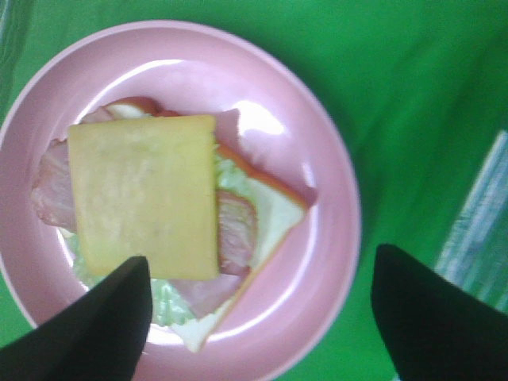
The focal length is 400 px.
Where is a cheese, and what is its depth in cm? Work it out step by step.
Pixel: (144, 175)
Opposite edges: (74, 200), (214, 197)
Size in pixels = sqrt((214 - 74)^2 + (200 - 197)^2) = 140 px
Physical size: about 7.7 cm
Depth = focal length * physical size / size in pixels = 400 * 7.7 / 140 = 22.0 cm
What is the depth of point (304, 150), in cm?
21.6
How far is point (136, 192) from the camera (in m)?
0.206
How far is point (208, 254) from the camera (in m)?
0.203
